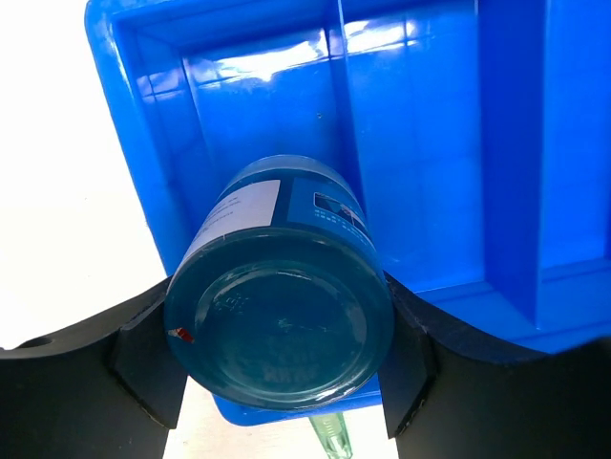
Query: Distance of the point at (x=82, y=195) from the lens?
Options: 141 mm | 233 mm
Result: 233 mm
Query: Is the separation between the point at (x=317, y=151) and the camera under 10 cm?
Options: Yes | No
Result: No
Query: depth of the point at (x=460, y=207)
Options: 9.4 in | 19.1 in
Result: 9.4 in
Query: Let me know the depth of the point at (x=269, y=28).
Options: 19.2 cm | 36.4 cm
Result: 19.2 cm
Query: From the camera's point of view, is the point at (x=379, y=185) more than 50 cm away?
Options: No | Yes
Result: No
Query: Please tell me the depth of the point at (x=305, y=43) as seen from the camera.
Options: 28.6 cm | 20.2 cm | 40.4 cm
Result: 20.2 cm
